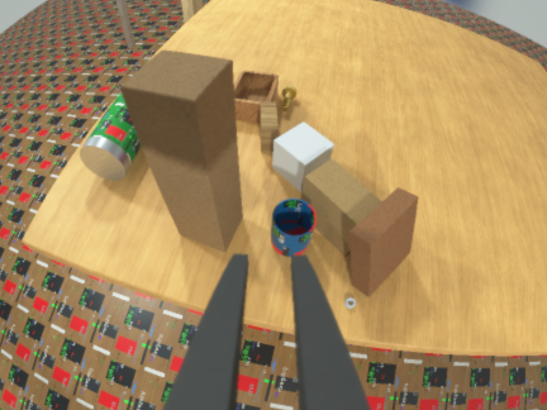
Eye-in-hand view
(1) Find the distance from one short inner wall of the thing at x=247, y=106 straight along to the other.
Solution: about 7.1 cm
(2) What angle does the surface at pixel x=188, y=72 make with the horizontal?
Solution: about 0 deg
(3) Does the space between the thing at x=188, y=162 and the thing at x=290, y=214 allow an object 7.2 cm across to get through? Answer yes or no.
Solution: no
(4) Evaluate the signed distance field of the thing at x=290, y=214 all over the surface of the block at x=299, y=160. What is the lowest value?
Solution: about 4.5 cm
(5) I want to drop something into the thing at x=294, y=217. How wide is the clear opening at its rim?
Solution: about 4.1 cm
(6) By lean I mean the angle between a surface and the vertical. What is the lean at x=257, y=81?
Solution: about 1 deg
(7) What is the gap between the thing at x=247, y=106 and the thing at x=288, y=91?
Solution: about 0.7 cm
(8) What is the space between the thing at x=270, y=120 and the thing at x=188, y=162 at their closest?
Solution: about 10.0 cm
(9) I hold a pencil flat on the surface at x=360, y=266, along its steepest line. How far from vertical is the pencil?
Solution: about 0 deg
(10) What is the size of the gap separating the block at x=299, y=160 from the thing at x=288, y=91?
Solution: about 7.1 cm
